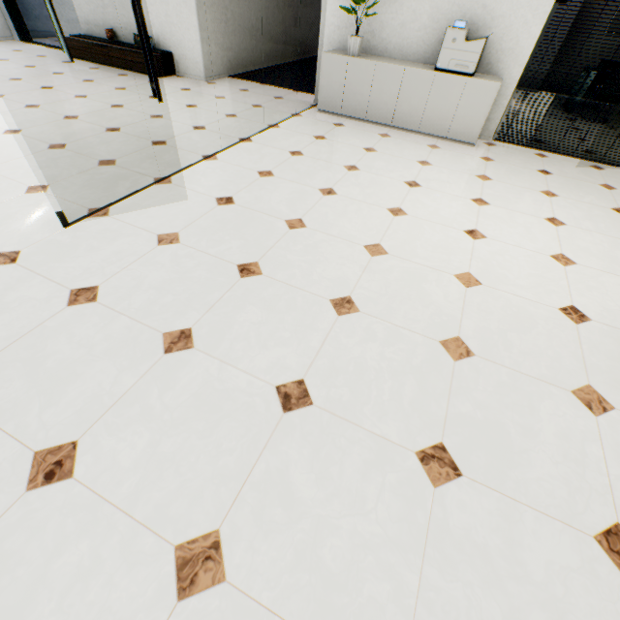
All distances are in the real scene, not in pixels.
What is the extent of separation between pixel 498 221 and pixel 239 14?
6.92 meters

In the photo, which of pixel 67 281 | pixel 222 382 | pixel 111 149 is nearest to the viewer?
pixel 222 382

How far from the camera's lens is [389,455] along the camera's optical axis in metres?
1.44

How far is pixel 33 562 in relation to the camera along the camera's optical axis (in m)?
1.09

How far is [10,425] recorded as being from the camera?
4.58ft

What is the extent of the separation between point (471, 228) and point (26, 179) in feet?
13.9

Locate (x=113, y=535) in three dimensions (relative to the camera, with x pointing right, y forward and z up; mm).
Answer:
(-733, 1158, -842)

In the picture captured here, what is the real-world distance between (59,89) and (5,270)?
4844mm

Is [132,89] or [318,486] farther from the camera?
[132,89]

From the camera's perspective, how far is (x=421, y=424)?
1.56m

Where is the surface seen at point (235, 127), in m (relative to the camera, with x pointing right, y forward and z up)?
(-1.06, 4.43, 2.61)

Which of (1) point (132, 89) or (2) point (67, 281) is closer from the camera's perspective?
(2) point (67, 281)

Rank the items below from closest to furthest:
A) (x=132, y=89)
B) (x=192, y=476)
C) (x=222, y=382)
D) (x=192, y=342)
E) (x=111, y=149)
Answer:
(x=192, y=476) < (x=222, y=382) < (x=192, y=342) < (x=111, y=149) < (x=132, y=89)

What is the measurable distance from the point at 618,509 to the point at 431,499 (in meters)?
0.84

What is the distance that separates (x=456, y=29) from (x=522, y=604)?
5594 millimetres

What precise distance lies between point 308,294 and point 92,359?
4.30 ft

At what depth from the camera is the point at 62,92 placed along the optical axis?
4.90 meters

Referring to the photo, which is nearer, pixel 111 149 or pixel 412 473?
pixel 412 473

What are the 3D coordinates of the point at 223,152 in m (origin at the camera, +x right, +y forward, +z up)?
(-1.05, 3.76, 1.91)

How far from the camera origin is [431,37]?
448 cm

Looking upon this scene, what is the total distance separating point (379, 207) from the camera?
311 cm

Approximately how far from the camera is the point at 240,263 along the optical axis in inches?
91.6

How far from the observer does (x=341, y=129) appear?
15.6ft
